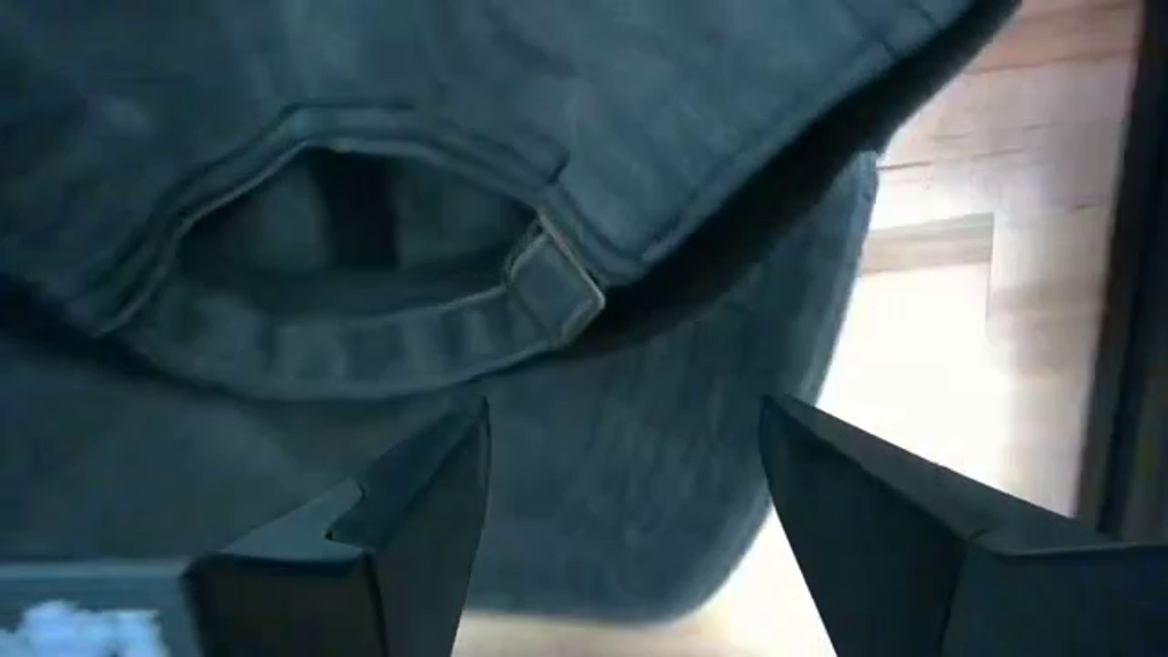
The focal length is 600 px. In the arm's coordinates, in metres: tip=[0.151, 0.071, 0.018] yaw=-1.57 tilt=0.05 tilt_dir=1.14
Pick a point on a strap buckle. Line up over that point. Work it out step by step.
Strap buckle: pixel (555, 274)
Spot straight below the gripper: (632, 358)
Offset right in the image ≈ -0.017 m
Offset up in the image ≈ 0.022 m
Image right, in the arm's axes = (cos(yaw), sin(yaw)) = (cos(-1.57), sin(-1.57)) = (0.001, -1.000)
Image up, in the arm's axes = (-sin(yaw), cos(yaw)) = (1.000, 0.001)
Move = offset right × image right + offset up × image up = -0.017 × (0.001, -1.000) + 0.022 × (1.000, 0.001) = (0.022, 0.017) m
Goal = tip + move = (0.151, 0.071) + (0.022, 0.017) = (0.173, 0.088) m
Length of the move = √(0.022² + 0.017²) = 0.028 m
Already lined up (within 0.02 m)? 0.028 ≥ 0.02, so no
